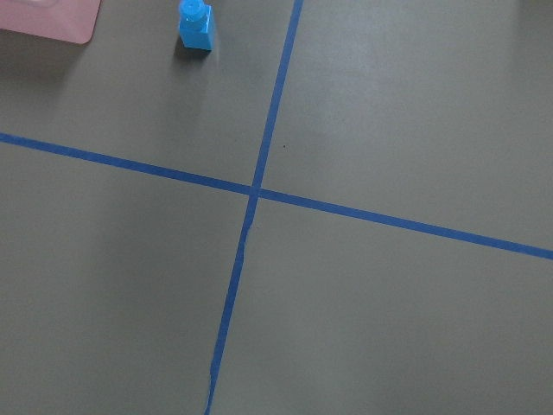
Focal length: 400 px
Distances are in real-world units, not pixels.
How long would a straight line from the point at (472, 114) to the point at (41, 303) be?
about 51.5 cm
How long would a straight line from the point at (153, 13) to the point at (537, 167) be?
about 47.0 cm
How long would a straight line from the point at (285, 282) to the point at (464, 334) be?
about 20.3 cm
The point at (537, 167) — depth?
about 45.3 cm
